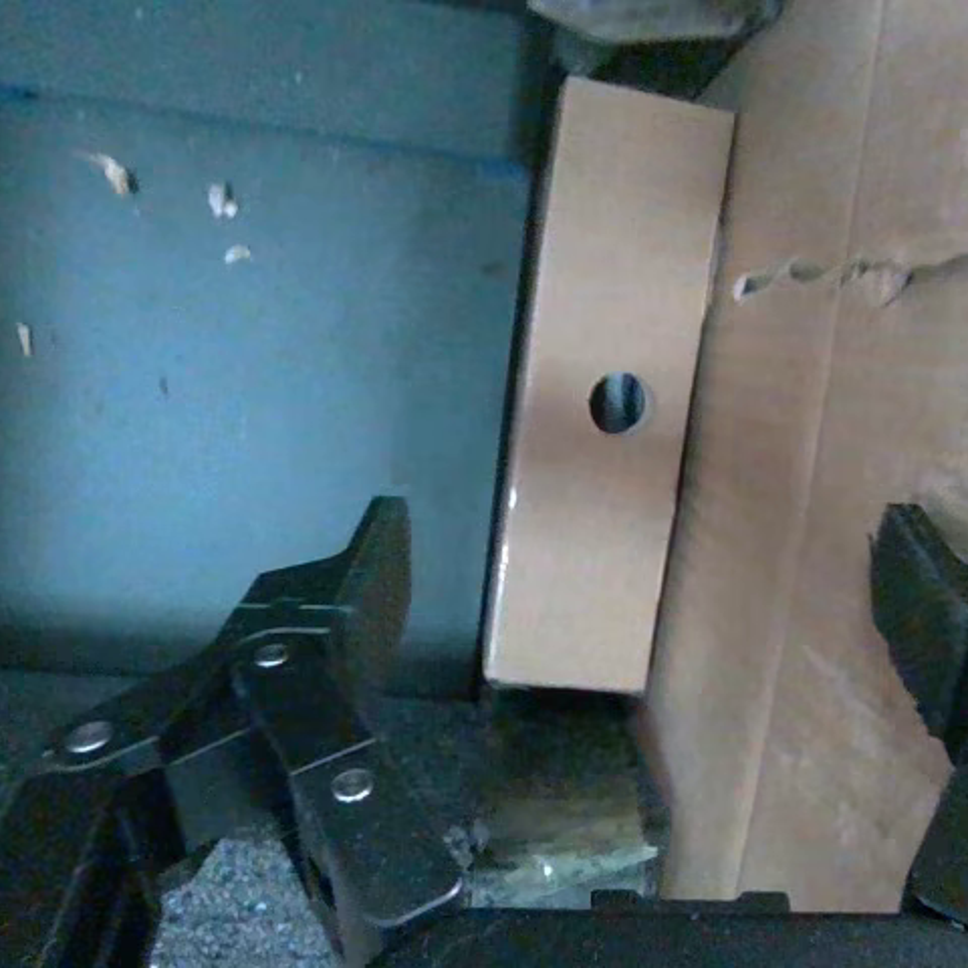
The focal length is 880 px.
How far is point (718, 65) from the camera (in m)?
0.275
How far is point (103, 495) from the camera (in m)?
0.285
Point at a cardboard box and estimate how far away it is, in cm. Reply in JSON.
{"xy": [640, 142], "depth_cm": 25.8}
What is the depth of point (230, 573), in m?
0.296
